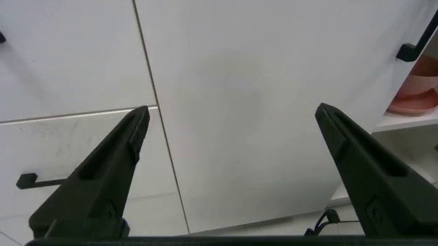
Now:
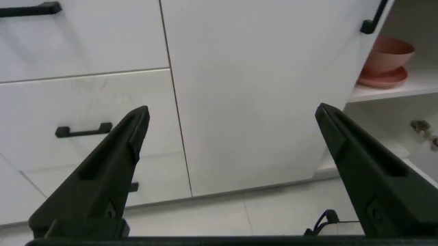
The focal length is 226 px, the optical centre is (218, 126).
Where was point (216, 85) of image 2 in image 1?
[216, 124]
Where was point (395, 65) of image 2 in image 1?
[426, 88]
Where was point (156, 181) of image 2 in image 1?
[147, 222]
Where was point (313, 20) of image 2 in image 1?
[341, 46]
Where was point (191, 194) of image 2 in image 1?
[188, 229]
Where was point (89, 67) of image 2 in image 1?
[53, 108]
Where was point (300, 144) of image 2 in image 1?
[313, 179]
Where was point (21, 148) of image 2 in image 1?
out of view
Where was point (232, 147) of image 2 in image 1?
[235, 186]
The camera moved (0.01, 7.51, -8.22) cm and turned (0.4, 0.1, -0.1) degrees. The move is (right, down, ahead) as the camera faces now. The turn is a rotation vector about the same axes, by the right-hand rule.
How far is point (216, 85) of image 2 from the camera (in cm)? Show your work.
Same point in image 1: (216, 124)
Lens distortion: small
Corrected for the turn = (216, 124) rotated by (-0.4, -0.1, 0.1) degrees = (216, 126)
Parallax in y = 126 - 85 = 41 px
Pixels from centre = 126 - 126 = 0 px
Depth = (focal length · move down - pixels from centre · move ahead) / parallax = (226 · 7.51 - 0 · (-8.22)) / 41 = (1697.26 - 0) / 41 = 1697.26 / 41 = 41.4 cm
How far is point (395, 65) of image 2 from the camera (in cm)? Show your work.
Same point in image 1: (426, 88)
Lens distortion: small
Corrected for the turn = (426, 88) rotated by (-0.4, -0.1, 0.1) degrees = (425, 90)
Parallax in x = 425 - 395 = 30 px
Pixels from centre = 425 - 218 = 207 px
Depth = (focal length · move right - pixels from centre · move ahead) / parallax = (226 · 0.01 - 207 · (-8.22)) / 30 = (2.26 - (-1701.54)) / 30 = 1703.8 / 30 = 56.8 cm
